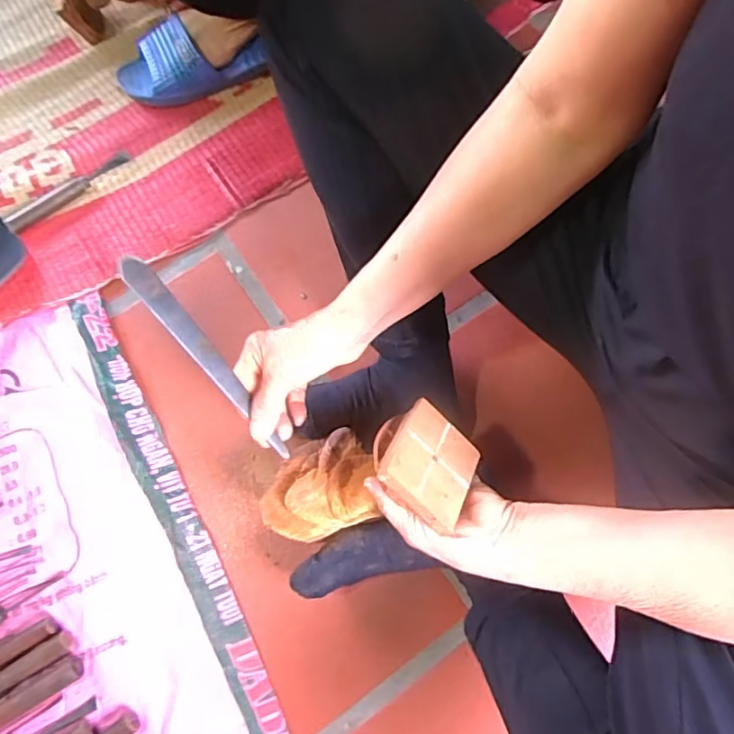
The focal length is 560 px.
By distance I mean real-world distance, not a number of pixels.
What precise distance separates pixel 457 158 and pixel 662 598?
1.007ft

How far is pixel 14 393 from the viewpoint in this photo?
2.026 ft

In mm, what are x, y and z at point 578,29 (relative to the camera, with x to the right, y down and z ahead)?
(107, -171, 283)

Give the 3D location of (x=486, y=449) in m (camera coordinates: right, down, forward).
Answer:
(0.125, 0.087, 0.586)

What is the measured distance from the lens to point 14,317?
2.118 ft

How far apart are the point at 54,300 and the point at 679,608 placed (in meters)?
0.671

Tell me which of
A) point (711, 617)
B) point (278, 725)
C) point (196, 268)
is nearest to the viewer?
point (711, 617)

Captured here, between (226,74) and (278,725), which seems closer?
(278,725)

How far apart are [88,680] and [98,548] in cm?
12.0

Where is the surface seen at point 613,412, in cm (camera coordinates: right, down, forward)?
(18.8, 3.4, 42.5)

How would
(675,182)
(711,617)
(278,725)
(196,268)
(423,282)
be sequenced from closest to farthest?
1. (675,182)
2. (711,617)
3. (423,282)
4. (278,725)
5. (196,268)

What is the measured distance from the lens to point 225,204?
68.0 centimetres

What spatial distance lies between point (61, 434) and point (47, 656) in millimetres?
216

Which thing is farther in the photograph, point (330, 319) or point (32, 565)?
point (32, 565)

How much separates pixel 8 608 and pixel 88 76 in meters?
0.657

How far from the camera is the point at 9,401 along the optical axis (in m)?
0.615

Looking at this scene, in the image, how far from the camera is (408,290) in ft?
1.366

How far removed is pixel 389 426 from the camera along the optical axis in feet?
1.449

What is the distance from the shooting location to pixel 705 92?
218mm

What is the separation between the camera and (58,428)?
606mm

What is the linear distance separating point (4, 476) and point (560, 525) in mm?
559

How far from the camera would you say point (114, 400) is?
0.599m

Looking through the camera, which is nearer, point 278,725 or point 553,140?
point 553,140
